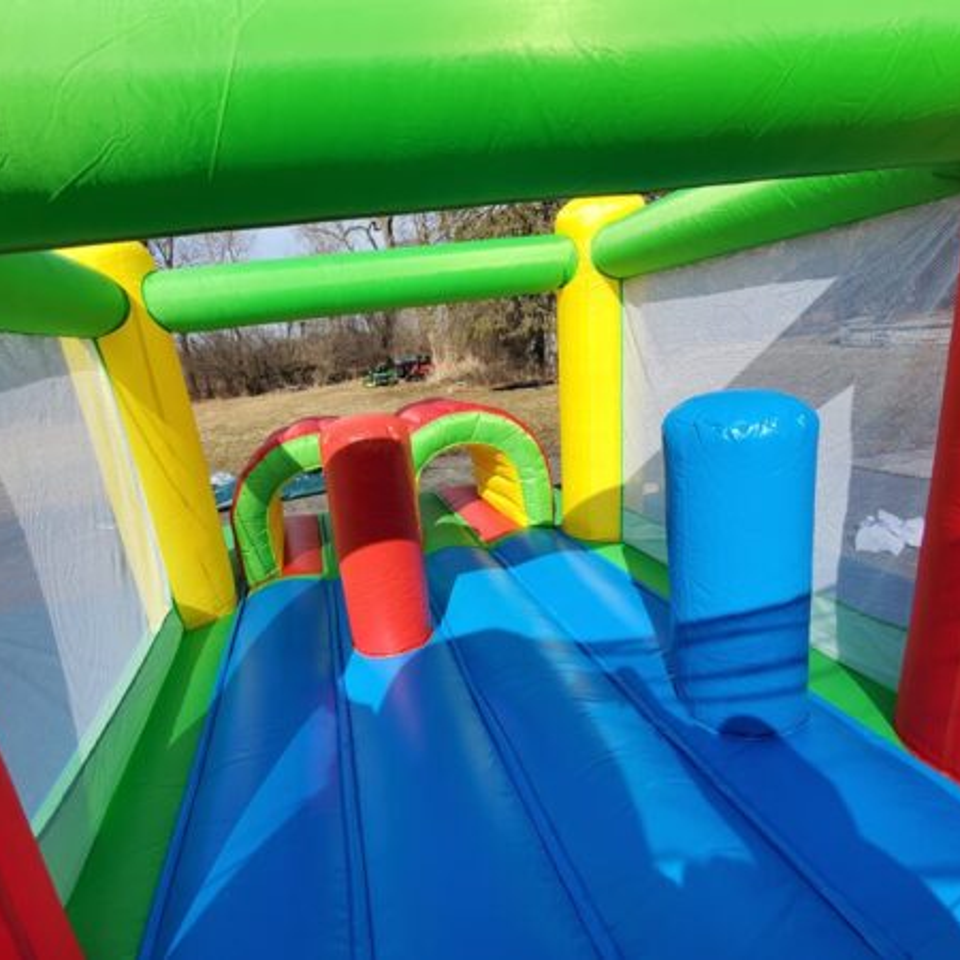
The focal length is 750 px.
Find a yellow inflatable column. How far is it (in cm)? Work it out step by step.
Position in the image: (165, 440)
Endpoints: (109, 244), (212, 619)
Apparent size = √((212 - 109)² + (619 - 244)²) = 389 px
Physical size ≈ 147.7 cm
Depth = focal length · physical size / apparent size = 750 · 147.7 / 389 = 284.8 cm
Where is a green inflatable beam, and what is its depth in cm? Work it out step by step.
Position in the image: (355, 280)
Endpoints: (146, 301), (572, 259)
Apparent size = √((572 - 146)² + (301 - 259)²) = 428 px
Physical size ≈ 164.8 cm
Depth = focal length · physical size / apparent size = 750 · 164.8 / 428 = 288.8 cm
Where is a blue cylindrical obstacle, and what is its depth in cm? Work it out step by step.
Position in the image: (741, 557)
Endpoints: (741, 391), (745, 732)
Apparent size = √((745 - 741)² + (732 - 391)²) = 341 px
Physical size ≈ 82.3 cm
Depth = focal length · physical size / apparent size = 750 · 82.3 / 341 = 181.0 cm
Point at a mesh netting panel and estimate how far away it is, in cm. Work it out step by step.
Position in the image: (830, 363)
Endpoints: (779, 244), (882, 679)
Apparent size = √((882 - 779)² + (679 - 244)²) = 447 px
Physical size ≈ 123.1 cm
Depth = focal length · physical size / apparent size = 750 · 123.1 / 447 = 206.5 cm
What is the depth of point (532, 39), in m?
1.068
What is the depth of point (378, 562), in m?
2.440
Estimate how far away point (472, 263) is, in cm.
290.5
